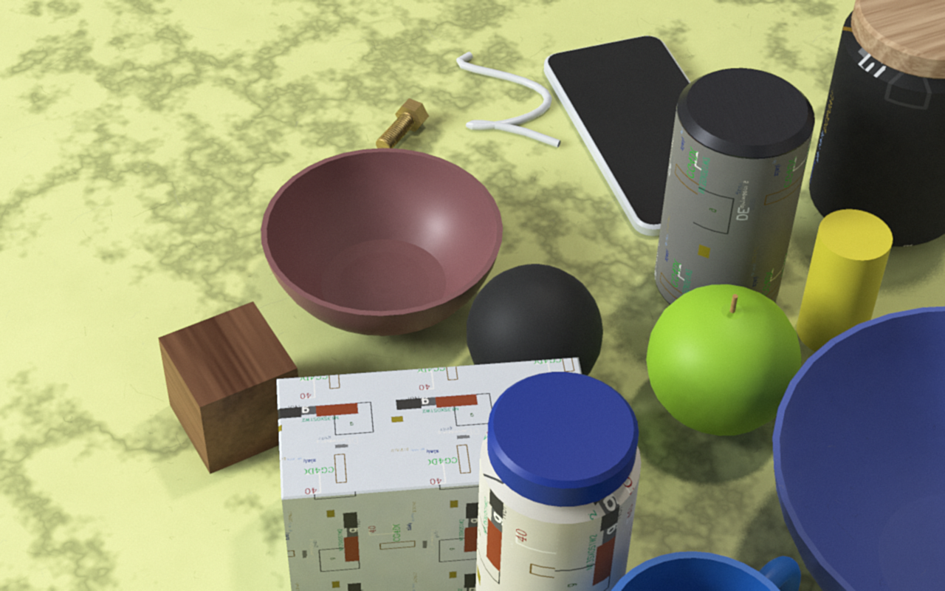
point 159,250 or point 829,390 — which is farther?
point 159,250

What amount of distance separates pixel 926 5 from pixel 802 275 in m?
0.154

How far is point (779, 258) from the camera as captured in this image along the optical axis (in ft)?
2.772

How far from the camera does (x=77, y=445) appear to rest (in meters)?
0.806

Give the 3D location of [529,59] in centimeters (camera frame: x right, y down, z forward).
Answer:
(3.5, -14.4, 102.0)

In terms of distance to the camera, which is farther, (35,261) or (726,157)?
(35,261)

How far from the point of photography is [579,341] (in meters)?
0.791

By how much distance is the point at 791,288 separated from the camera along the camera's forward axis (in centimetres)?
88.8

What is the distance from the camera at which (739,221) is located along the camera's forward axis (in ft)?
2.660

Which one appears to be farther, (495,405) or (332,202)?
(332,202)

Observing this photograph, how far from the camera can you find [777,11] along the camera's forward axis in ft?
3.471

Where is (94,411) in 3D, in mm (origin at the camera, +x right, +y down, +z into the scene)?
(-185, 57, 821)

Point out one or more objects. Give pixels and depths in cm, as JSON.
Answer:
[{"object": "bowl", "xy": [382, 239], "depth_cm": 90.1}, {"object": "cube", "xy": [227, 384], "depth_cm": 77.0}]

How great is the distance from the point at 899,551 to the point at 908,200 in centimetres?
20.4

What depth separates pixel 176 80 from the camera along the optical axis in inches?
39.38

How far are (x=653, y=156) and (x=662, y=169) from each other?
0.039 feet

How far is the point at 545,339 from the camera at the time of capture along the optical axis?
2.573 ft
